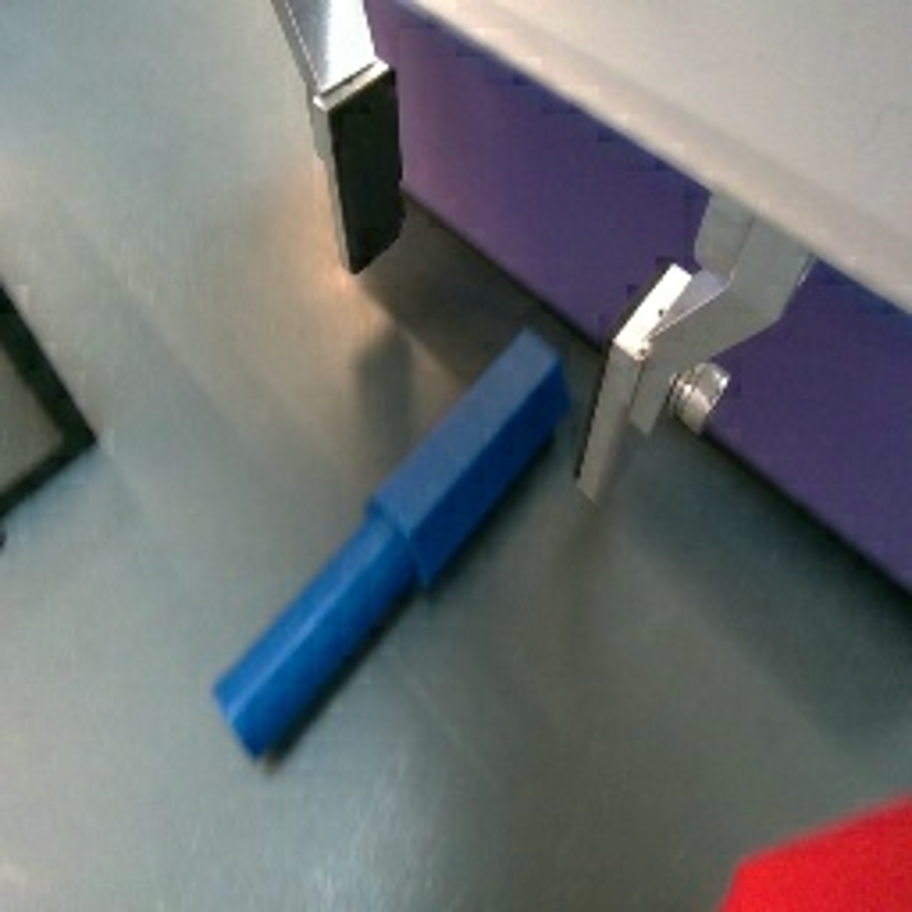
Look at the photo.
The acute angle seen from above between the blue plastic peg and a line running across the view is 46°.
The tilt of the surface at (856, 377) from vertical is 0°.
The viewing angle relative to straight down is 36°.
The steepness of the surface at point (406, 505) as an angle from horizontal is 1°.
